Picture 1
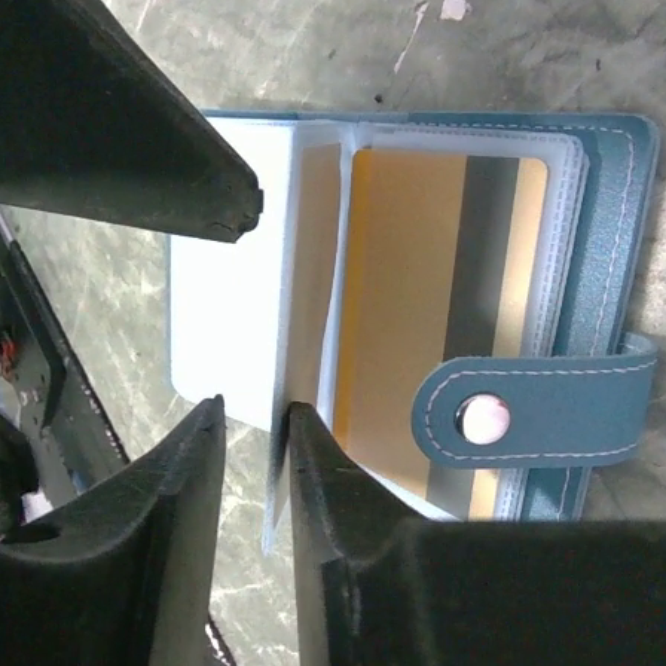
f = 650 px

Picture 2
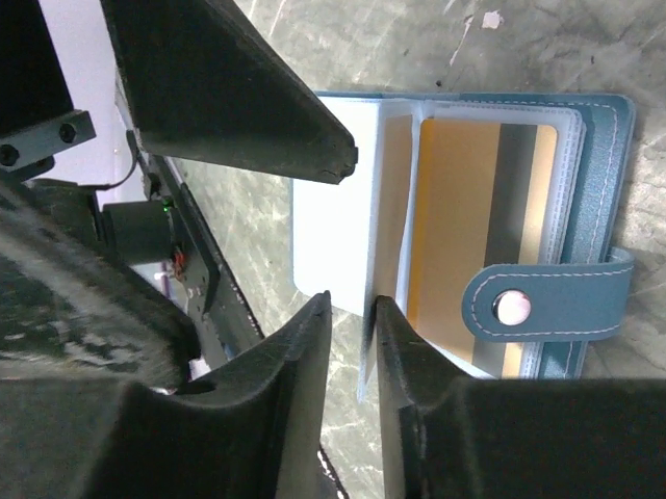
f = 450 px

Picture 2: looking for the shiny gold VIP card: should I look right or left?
Right.
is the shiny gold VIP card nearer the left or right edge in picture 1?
Right.
